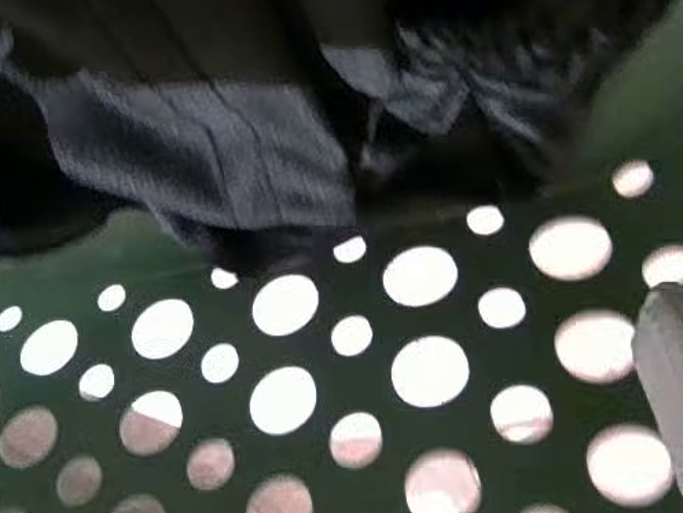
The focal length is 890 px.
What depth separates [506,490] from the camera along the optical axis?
192 mm

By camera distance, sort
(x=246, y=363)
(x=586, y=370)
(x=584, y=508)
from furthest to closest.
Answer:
1. (x=246, y=363)
2. (x=586, y=370)
3. (x=584, y=508)

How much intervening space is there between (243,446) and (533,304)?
7.8 cm

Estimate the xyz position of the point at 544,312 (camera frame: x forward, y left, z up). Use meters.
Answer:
(0.217, -0.046, -0.013)

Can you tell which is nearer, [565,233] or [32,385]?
[565,233]

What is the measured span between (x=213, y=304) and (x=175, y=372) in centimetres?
2.2

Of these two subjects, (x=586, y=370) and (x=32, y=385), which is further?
(x=32, y=385)

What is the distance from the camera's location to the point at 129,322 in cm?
25.5

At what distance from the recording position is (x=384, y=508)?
199mm

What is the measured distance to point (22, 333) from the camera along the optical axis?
0.871 ft

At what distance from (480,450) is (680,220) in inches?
2.54

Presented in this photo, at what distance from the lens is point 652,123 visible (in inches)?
8.04

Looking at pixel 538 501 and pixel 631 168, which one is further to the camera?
pixel 631 168

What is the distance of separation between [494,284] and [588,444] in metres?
0.049

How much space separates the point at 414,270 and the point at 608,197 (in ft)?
0.159

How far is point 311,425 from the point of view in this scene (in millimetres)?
219

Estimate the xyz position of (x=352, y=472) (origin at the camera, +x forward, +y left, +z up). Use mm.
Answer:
(207, -2, -50)

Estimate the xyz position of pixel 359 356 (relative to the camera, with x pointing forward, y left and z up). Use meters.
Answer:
(0.226, -0.004, -0.025)

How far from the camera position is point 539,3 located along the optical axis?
0.161m

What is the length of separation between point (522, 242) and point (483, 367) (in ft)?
0.116

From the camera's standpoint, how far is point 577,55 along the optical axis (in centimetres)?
17.5

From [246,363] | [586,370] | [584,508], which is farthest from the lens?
[246,363]

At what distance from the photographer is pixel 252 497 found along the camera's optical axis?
212mm
